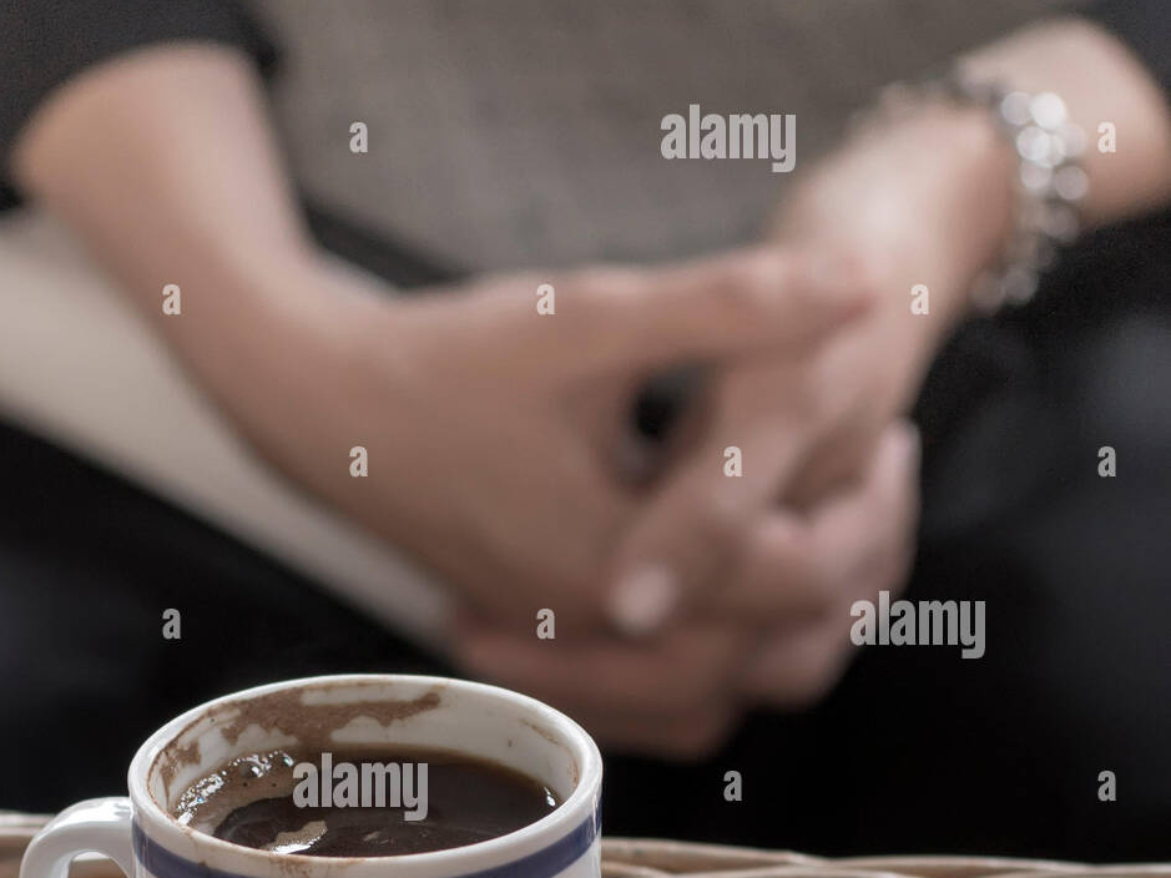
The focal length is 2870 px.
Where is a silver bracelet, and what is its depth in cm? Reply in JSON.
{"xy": [1033, 177], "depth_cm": 68.6}
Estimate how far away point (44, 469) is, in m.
0.680
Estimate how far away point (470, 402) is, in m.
0.682
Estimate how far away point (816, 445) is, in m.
0.686
